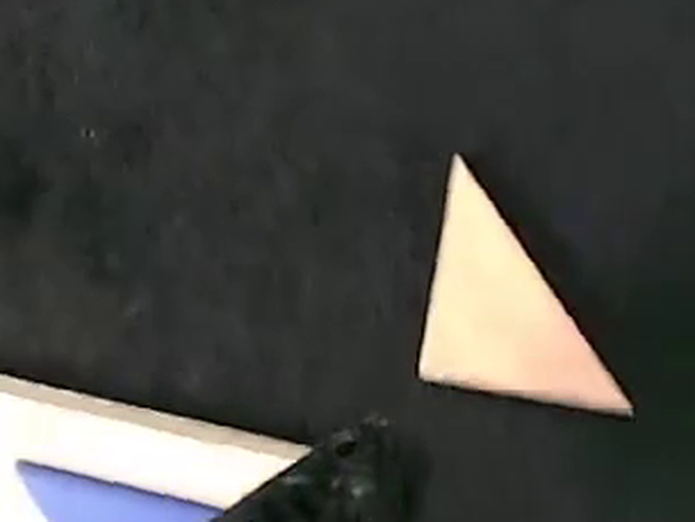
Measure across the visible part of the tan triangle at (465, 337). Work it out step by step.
True span ≈ 2.6 cm
Endpoints: (418, 370), (548, 281)
Span in the image = √((548 − 418)² + (370 − 281)²) = 158 px
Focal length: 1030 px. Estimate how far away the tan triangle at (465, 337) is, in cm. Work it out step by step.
Distance from the camera = focal length × true span ÷ span in the image = 1030 × 2.6 ÷ 158 = 16.9 cm
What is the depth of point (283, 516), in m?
0.111
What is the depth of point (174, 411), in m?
0.175
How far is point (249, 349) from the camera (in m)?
0.174
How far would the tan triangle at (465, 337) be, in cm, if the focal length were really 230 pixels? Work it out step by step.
Distance from the camera = focal length × true span ÷ span in the image = 230 × 2.6 ÷ 158 = 3.8 cm
